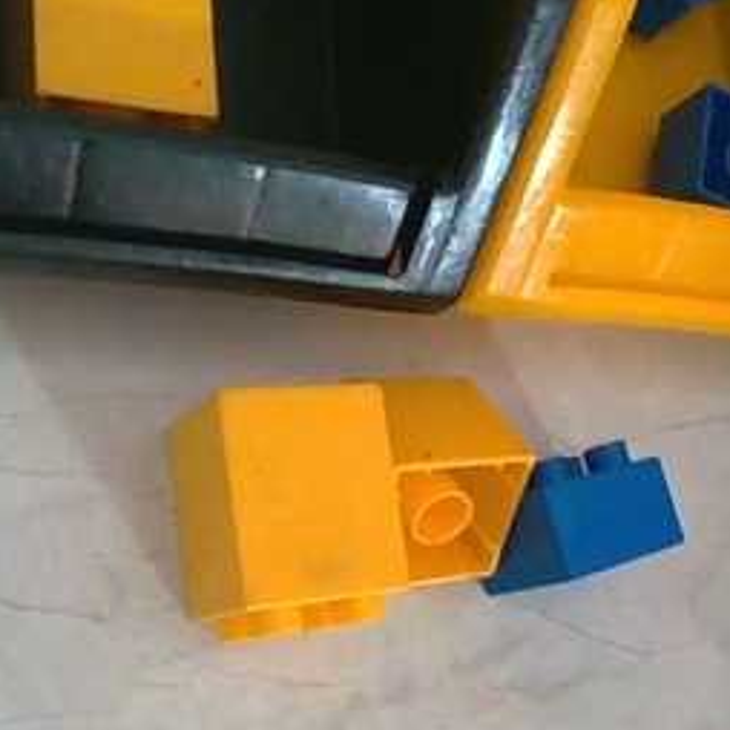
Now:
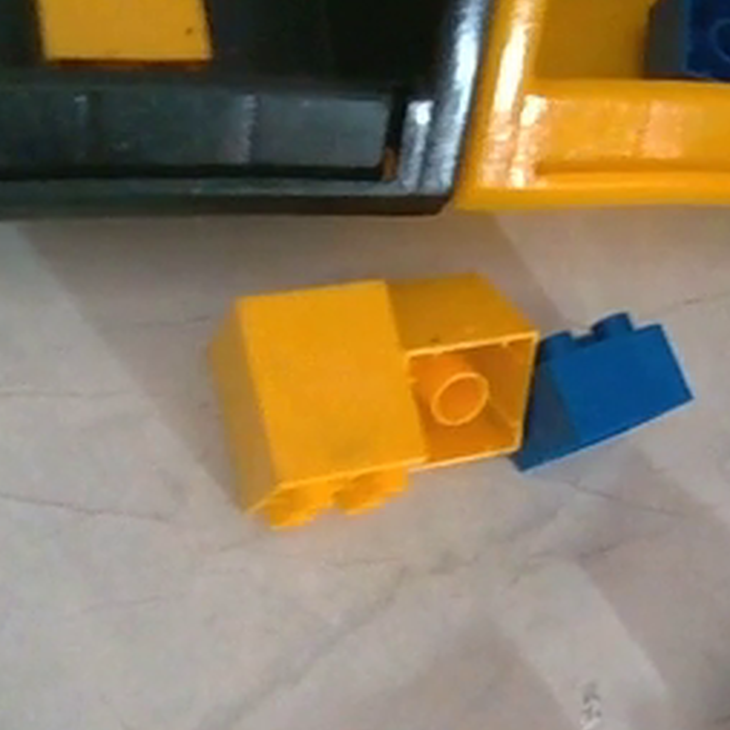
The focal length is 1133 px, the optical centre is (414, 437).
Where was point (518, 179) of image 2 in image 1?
[530, 289]
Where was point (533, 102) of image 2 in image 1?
[560, 211]
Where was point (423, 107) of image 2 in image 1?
[447, 202]
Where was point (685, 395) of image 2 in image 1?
[677, 536]
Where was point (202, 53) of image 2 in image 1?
[209, 109]
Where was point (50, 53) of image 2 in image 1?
[41, 87]
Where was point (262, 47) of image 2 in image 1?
[250, 102]
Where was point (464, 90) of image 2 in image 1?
[492, 190]
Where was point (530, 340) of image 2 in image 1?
[525, 464]
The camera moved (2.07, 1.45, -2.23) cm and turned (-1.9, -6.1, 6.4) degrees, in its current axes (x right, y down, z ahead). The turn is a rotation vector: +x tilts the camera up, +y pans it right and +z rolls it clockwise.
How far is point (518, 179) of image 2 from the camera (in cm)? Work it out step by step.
Same point in image 1: (530, 289)
Lens distortion: small
Corrected for the turn = (530, 289) rotated by (1.9, 6.1, -6.4) degrees = (635, 229)
Shift in x = 635 - 518 = 117 px
Pixels from centre = 635 - 414 = 221 px
Depth = (focal length * move right - pixels from centre * move ahead) / shift = (1133 * 2.07 - 221 * (-2.23)) / 117 = (2345.31 - (-492.83)) / 117 = 2838.14 / 117 = 24.3 cm
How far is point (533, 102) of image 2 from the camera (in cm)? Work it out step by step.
Same point in image 1: (560, 211)
Lens distortion: small
Corrected for the turn = (560, 211) rotated by (1.9, 6.1, -6.4) degrees = (657, 145)
Shift in x = 657 - 533 = 124 px
Pixels from centre = 657 - 414 = 243 px
Depth = (focal length * move right - pixels from centre * move ahead) / shift = (1133 * 2.07 - 243 * (-2.23)) / 124 = (2345.31 - (-541.89)) / 124 = 2887.2 / 124 = 23.3 cm
